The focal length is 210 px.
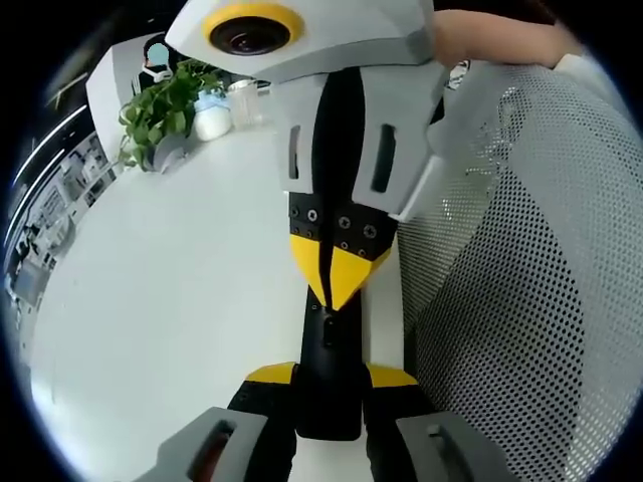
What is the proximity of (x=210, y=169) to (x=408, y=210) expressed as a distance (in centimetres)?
39.1

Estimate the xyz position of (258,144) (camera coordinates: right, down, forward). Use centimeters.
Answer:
(-15.5, -23.8, 38.2)

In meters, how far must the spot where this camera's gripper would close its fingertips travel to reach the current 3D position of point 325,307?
0.028

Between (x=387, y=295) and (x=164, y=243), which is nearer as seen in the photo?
(x=387, y=295)

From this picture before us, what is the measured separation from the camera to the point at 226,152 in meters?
0.378

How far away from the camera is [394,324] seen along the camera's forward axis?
14.8 centimetres

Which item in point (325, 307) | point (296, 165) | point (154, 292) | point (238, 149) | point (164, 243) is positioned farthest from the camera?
point (238, 149)

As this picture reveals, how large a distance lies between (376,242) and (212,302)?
0.495ft

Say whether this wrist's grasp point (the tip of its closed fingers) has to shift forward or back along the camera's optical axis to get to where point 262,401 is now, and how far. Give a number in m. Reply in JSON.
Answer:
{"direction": "back", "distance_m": 0.056}

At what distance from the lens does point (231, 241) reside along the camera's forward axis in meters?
0.209

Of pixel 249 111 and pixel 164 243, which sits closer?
pixel 164 243

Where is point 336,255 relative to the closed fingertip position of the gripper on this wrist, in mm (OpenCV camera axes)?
(5, -51, -7)

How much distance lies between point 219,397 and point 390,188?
0.173 meters

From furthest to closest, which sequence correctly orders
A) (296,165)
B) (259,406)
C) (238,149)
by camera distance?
(238,149)
(296,165)
(259,406)

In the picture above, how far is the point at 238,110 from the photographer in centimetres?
42.2

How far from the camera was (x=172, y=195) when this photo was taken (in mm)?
294

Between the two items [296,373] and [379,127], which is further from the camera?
[296,373]

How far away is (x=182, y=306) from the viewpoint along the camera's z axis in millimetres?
161

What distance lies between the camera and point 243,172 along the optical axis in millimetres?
304

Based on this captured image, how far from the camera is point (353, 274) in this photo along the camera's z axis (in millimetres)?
116

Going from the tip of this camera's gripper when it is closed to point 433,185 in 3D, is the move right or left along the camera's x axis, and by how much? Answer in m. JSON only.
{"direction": "right", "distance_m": 0.044}

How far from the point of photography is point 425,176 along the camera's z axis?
73mm

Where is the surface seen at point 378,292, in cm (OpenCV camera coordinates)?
(3.7, 2.9, 16.5)

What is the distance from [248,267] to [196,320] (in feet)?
0.233

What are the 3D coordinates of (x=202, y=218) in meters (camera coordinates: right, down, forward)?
(-0.172, -0.051, 0.239)

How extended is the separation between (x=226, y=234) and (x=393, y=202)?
0.195 metres

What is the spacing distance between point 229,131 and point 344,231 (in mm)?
603
